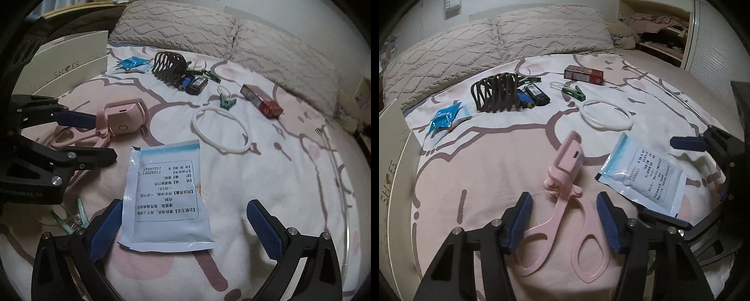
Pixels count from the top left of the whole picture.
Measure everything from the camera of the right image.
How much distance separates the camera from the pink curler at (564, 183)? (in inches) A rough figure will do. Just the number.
4
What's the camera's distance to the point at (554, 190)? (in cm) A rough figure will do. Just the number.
11
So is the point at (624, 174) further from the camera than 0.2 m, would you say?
No.
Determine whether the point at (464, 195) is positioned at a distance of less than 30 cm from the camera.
Yes.
